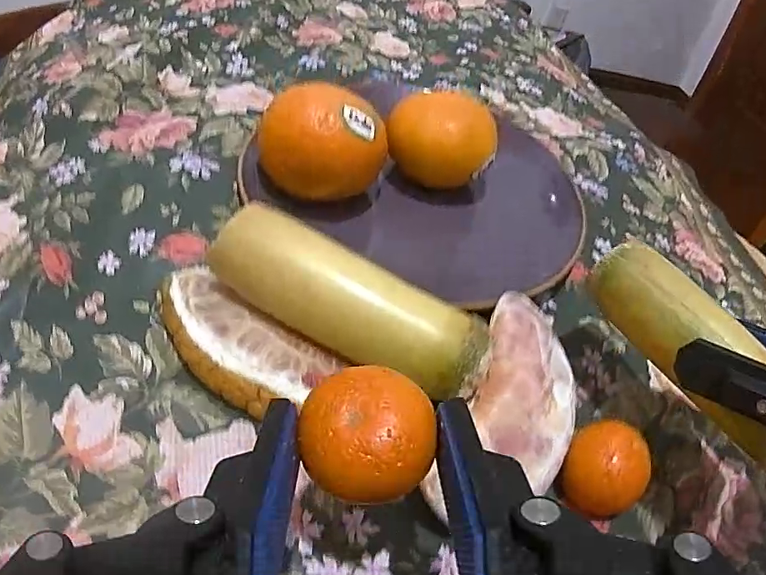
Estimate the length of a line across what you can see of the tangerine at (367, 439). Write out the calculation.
Actual span ≈ 3.1 cm
Edges: (367, 365), (367, 504)
Span in the image = 504 - 365 = 139 px
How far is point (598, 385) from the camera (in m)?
0.217
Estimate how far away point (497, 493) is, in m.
0.084
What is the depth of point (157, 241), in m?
0.227
